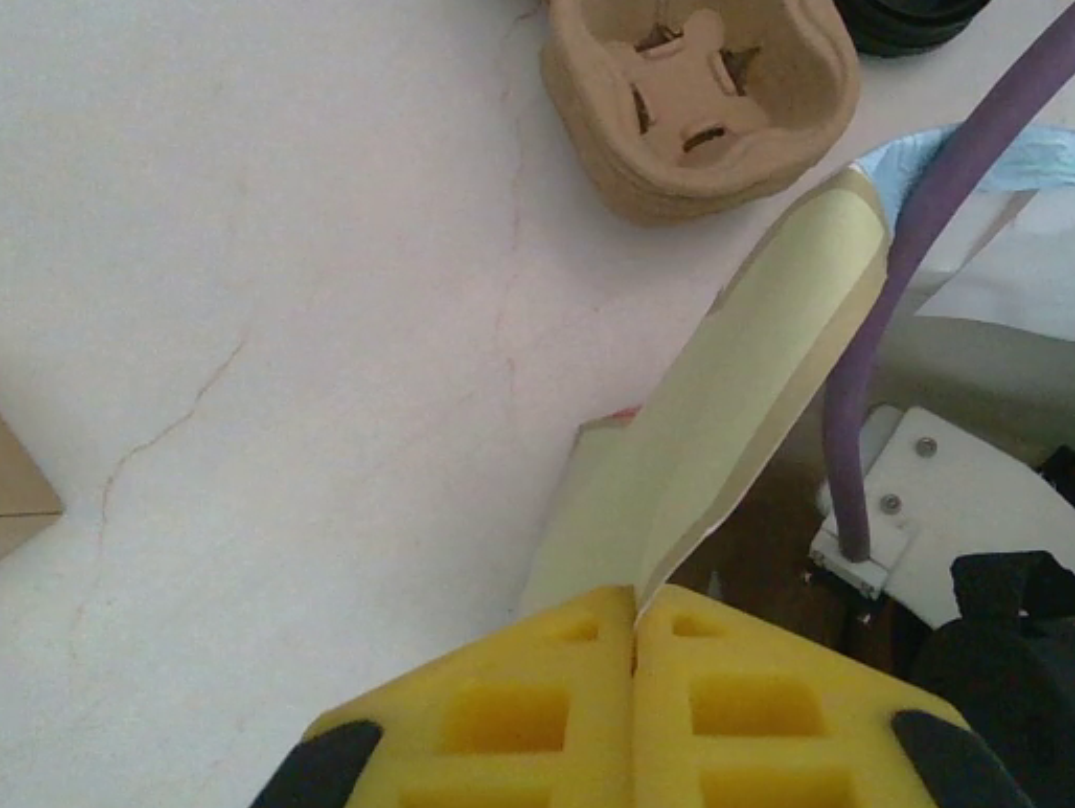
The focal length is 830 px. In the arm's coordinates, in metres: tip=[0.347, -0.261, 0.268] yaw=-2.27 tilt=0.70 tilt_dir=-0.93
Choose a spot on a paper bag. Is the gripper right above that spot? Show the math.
Paper bag: at (758, 356)
Spot straight below the gripper: (522, 550)
Error right in the image ≈ 0.014 m
Error up in the image ≈ 0.030 m
Image right, in the arm's axes = (cos(yaw), sin(yaw)) = (cos(-2.27), sin(-2.27)) = (-0.644, -0.765)
Image up, in the arm's axes = (-sin(yaw), cos(yaw)) = (0.765, -0.644)
Move = error right · image right + error up · image up = 0.014 · (-0.644, -0.765) + 0.030 · (0.765, -0.644) = (0.014, -0.030) m
Goal = tip + move = (0.347, -0.261) + (0.014, -0.030) = (0.361, -0.291) m
Distance to move = √(0.014² + (-0.030)²) = 0.033 m
Lined up (within 0.02 m)? 0.033 ≥ 0.02, so no
